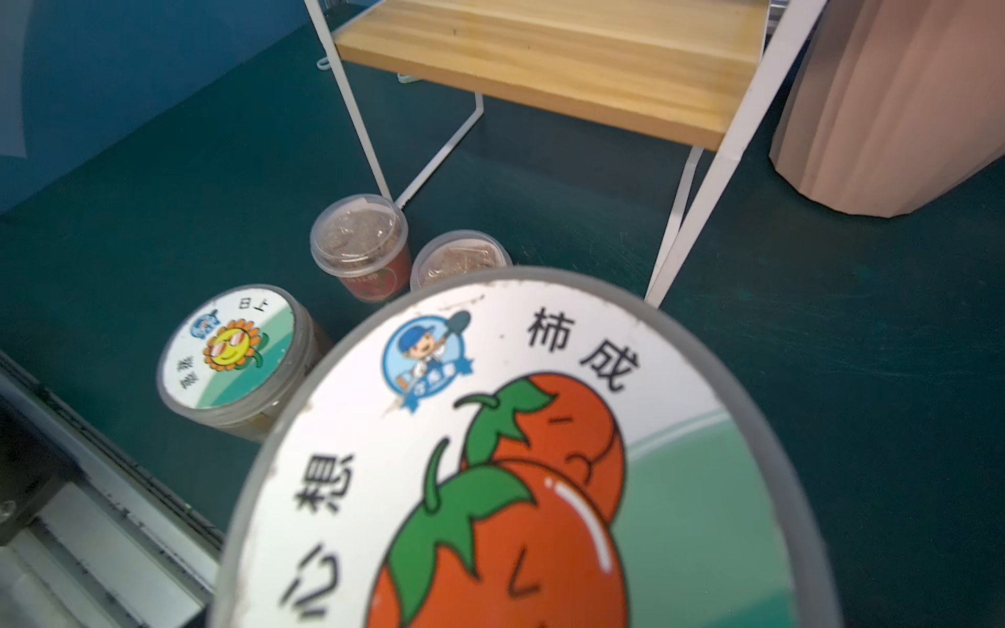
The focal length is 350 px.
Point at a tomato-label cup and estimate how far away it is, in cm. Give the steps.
Position in the image: (361, 230)
Opposite edges: (311, 253), (405, 244)
Size in the image = √((405 - 311)² + (253 - 244)²) = 94 px
True size ≈ 7.8 cm
Depth = focal length · true size / size in the image = 350 · 7.8 / 94 = 29.0 cm
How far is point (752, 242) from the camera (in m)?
0.362
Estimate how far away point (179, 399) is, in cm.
20.3
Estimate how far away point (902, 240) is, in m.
0.351
